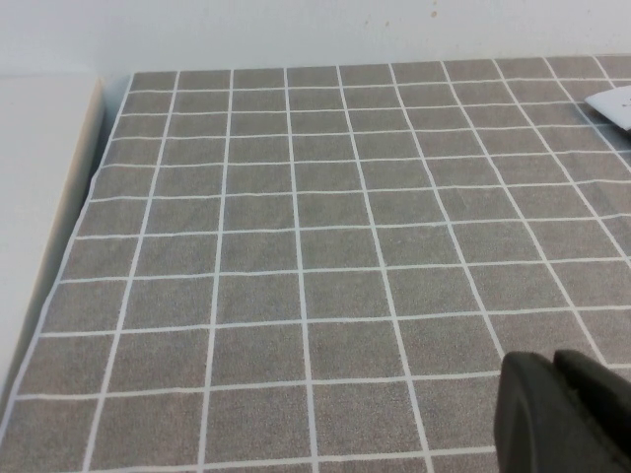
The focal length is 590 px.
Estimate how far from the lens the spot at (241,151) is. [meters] 0.475 m
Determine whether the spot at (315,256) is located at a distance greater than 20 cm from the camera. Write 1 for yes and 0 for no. 1
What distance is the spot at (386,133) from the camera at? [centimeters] 49.3 cm
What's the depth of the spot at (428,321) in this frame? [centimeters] 33.5 cm
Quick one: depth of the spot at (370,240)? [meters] 0.389 m
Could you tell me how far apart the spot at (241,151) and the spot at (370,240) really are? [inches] 5.8 in
